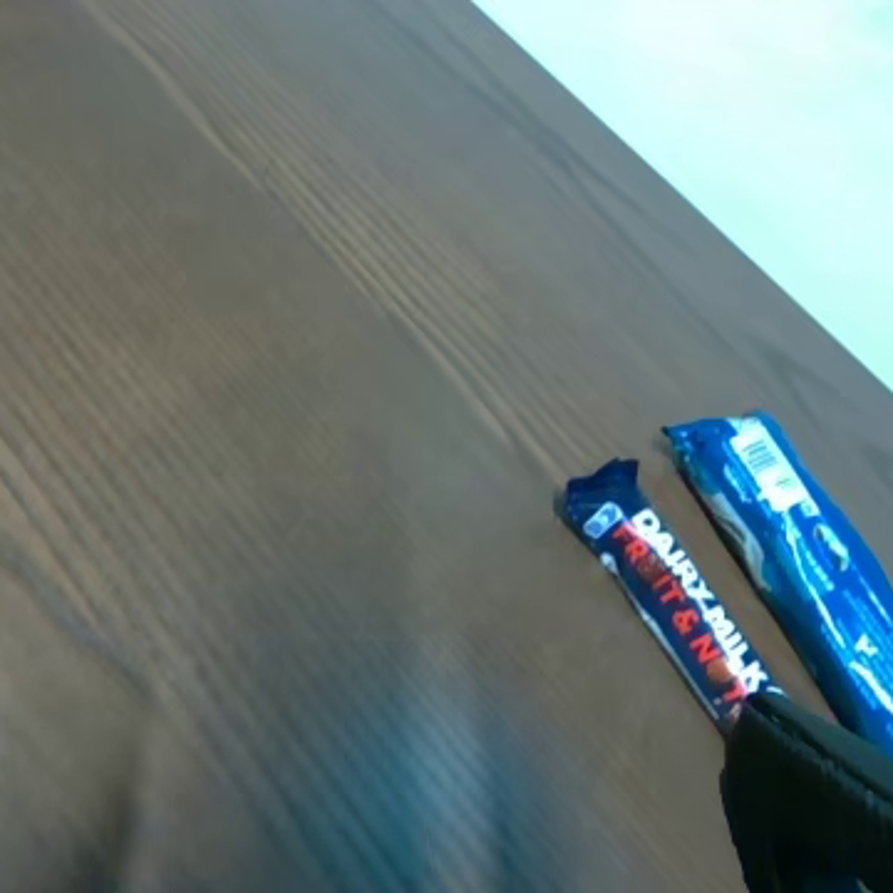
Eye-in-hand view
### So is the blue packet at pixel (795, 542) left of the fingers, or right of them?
right

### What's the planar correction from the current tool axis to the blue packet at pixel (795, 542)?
right: 18.4 cm, down: 10.9 cm

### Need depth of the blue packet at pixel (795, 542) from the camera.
33.2 cm

